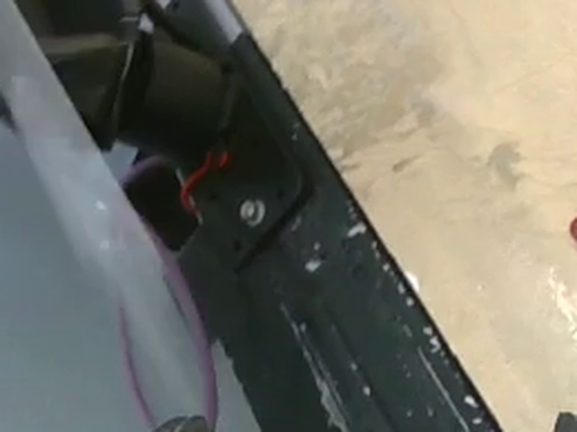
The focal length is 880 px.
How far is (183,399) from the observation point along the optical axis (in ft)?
1.616

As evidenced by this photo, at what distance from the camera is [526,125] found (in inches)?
14.75

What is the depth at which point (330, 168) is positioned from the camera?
45.9 cm

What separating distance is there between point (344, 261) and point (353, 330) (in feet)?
0.118

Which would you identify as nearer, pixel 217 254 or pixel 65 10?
pixel 65 10

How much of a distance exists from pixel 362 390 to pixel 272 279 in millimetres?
89

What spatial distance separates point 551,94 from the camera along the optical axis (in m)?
0.370

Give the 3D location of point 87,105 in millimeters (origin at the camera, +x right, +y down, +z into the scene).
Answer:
(-93, -50, 434)

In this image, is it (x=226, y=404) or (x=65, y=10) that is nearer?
(x=65, y=10)

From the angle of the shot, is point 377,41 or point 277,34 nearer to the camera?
point 377,41

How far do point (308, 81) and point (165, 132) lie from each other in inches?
3.21

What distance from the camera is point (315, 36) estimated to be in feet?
1.617

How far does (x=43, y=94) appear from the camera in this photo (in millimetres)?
156

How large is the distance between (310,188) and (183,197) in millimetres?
104

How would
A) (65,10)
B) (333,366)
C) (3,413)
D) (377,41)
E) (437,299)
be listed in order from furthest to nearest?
(3,413)
(377,41)
(333,366)
(437,299)
(65,10)

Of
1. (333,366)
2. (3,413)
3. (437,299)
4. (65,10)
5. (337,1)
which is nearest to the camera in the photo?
(65,10)

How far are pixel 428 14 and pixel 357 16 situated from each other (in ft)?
0.162

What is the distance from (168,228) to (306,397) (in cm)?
16.7

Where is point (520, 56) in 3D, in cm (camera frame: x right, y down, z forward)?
(10.1, -6.9, 38.6)

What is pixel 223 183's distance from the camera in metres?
0.503

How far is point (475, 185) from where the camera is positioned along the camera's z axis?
0.387m

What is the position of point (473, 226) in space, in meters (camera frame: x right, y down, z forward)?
(0.081, 0.004, 0.382)

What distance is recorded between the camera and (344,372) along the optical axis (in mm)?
413
